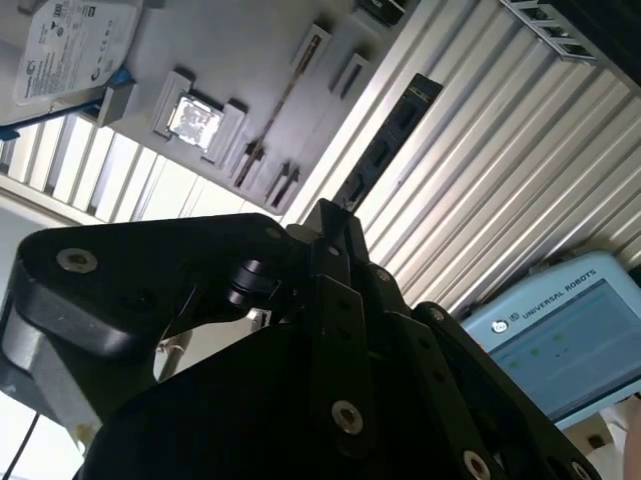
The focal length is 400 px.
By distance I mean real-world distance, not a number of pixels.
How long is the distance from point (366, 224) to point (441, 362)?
30.5 cm

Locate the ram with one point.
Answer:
(388, 140)

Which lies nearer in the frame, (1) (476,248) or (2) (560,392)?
(1) (476,248)

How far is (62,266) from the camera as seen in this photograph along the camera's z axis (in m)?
0.070

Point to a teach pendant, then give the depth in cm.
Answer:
(562, 339), 41.9 cm

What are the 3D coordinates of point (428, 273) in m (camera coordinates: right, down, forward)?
(0.113, 0.036, 0.414)

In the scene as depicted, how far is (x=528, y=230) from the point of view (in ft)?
1.279

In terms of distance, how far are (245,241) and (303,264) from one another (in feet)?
0.064

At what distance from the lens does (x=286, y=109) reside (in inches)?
12.82

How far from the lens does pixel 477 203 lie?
1.234ft

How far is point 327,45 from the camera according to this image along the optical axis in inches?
11.89

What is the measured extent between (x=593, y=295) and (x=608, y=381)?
5.37 inches

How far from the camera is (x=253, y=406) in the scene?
0.067 meters

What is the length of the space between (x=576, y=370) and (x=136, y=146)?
1.688 ft

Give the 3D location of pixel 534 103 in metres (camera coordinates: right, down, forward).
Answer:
(0.181, -0.115, 0.330)

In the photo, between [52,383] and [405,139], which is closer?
[52,383]

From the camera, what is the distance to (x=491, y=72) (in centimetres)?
31.9

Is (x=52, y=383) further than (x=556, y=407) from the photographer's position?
No

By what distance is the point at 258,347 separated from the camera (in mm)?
79
